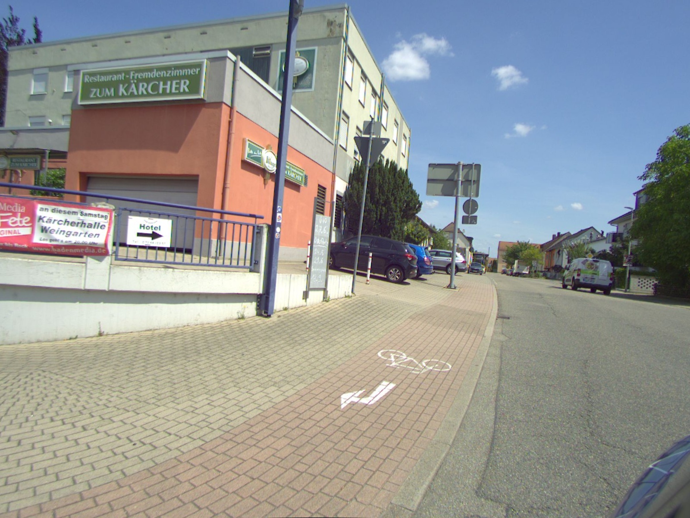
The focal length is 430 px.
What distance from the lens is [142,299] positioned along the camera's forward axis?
20.3ft

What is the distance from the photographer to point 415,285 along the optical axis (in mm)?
15427

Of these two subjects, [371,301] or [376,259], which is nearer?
[371,301]

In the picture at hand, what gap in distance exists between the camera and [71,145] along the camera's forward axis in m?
12.7

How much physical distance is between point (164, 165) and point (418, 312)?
25.8 feet

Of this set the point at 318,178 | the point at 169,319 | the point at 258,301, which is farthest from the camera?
the point at 318,178

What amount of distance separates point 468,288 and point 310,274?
9.92m

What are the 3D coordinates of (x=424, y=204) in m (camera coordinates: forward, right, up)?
(20.86, 3.81, 2.53)

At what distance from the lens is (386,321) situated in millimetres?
7740

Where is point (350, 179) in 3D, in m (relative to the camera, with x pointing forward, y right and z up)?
(21.68, 0.27, 3.87)

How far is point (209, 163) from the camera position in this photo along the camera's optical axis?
1114cm

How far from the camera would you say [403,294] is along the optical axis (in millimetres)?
11737

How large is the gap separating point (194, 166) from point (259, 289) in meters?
5.59

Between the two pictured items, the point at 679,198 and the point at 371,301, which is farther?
the point at 679,198

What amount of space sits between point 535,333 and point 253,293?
5.51m

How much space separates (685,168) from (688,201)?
157 cm

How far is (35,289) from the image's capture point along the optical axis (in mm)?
5611

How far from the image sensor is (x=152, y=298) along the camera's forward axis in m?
6.24

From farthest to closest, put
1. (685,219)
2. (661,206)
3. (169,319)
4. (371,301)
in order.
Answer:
1. (661,206)
2. (685,219)
3. (371,301)
4. (169,319)

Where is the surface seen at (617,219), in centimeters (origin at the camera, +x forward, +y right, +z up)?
(5694, 3471, 483)

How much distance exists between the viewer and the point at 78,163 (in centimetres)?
1253

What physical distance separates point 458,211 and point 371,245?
3.90 m

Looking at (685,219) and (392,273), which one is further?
(685,219)
